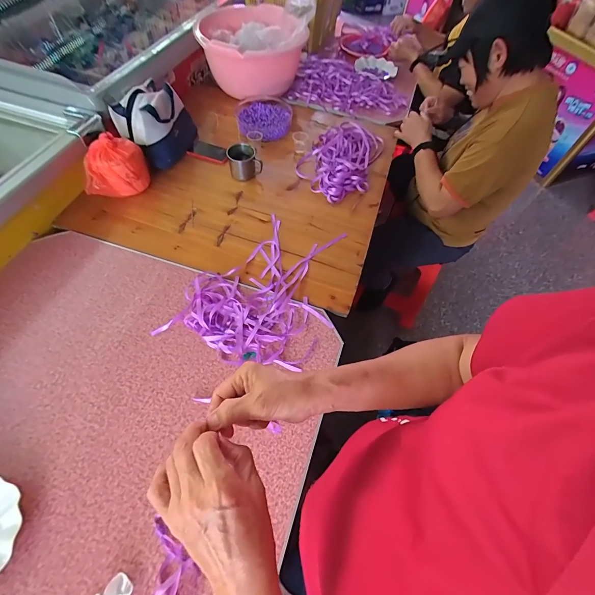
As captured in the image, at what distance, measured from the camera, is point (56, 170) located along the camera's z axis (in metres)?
0.807

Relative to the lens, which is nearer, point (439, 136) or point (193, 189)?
point (193, 189)

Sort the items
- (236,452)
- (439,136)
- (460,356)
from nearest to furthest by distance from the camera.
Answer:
(236,452), (460,356), (439,136)

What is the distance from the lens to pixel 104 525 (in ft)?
1.728

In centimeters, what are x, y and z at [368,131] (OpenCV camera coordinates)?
(24.8, -58.0, 109.9)

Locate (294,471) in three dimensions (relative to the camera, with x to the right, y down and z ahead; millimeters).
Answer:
(-5, 323, 584)

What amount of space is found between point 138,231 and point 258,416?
726 mm

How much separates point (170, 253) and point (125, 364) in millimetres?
302

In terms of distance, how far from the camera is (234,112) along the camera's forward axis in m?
1.188

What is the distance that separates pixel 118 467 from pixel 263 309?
1.347ft

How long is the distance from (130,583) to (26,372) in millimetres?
441

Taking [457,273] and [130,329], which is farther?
[457,273]

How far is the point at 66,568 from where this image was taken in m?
0.496

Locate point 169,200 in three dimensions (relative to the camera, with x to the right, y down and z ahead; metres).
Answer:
(-0.370, -0.280, 0.910)

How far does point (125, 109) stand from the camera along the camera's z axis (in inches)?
34.32

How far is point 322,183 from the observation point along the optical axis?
96.1cm

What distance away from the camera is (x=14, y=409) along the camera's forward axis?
1.981 ft

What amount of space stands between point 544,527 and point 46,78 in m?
1.368

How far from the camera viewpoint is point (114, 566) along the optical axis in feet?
1.649

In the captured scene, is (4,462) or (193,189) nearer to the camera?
(4,462)

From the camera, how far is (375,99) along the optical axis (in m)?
1.206

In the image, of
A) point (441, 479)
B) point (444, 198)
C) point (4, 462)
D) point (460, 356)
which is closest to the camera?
point (441, 479)

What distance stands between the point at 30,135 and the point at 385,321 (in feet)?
4.776
